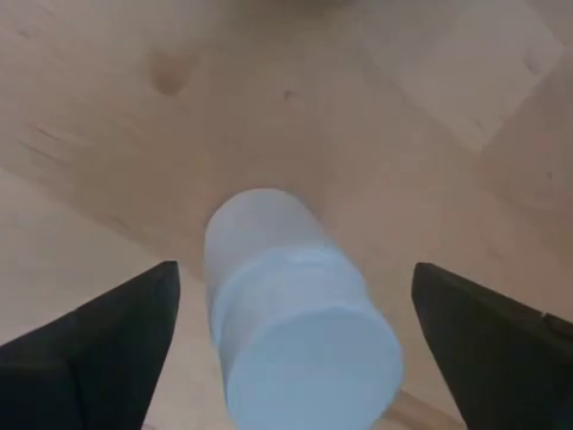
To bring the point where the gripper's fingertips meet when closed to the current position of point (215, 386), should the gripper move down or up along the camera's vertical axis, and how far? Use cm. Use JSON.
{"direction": "down", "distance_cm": 5.0}

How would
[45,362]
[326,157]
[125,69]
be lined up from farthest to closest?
[326,157] → [125,69] → [45,362]

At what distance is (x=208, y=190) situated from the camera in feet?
0.422

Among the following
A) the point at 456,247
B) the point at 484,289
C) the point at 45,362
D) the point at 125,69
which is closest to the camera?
the point at 45,362

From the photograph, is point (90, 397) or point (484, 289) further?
point (484, 289)

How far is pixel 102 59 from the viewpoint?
4.35 inches

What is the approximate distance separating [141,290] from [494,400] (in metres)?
0.074

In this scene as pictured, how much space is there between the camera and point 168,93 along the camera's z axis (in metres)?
0.117

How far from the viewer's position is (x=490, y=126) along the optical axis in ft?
0.465

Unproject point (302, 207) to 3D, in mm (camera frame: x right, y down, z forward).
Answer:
(5, -3, 131)

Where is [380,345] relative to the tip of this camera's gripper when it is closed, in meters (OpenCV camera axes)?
(0.012, 0.005, -0.039)

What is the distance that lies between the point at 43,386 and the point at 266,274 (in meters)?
0.041

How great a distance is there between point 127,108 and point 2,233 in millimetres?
58

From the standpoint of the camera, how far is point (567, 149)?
151mm

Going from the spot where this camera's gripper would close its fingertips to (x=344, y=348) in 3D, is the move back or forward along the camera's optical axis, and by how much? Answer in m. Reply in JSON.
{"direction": "back", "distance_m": 0.041}

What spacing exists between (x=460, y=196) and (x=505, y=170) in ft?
0.064

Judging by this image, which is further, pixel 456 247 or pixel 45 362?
pixel 456 247

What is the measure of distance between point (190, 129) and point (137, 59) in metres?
0.025

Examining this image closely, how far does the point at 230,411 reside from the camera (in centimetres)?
6.8

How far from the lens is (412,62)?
12.9cm

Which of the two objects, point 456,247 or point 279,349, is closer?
point 279,349

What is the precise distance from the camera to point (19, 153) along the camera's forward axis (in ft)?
0.372

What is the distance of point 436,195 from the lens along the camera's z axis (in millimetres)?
146

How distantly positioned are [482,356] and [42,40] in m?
0.136

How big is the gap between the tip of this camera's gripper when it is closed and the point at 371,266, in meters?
0.049

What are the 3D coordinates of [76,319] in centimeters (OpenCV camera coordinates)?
(-3.8, 1.9, 6.9)

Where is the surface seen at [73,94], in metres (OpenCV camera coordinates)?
(-0.064, -0.036, 0.112)
